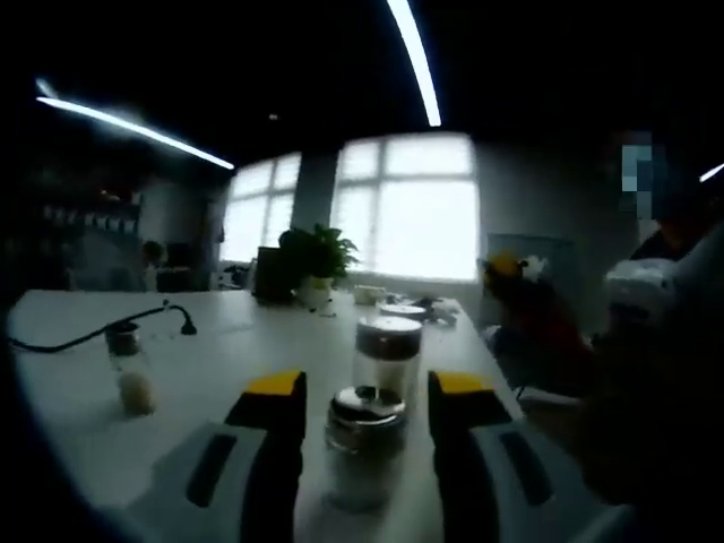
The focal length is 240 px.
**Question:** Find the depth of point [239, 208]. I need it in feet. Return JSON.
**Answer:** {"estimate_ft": 12.7}

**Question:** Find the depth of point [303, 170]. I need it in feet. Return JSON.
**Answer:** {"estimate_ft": 10.9}

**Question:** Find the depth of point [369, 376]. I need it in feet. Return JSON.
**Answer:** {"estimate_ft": 0.6}

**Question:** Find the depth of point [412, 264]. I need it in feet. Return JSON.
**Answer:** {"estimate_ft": 8.6}

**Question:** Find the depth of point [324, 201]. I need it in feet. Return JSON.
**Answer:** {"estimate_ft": 10.3}

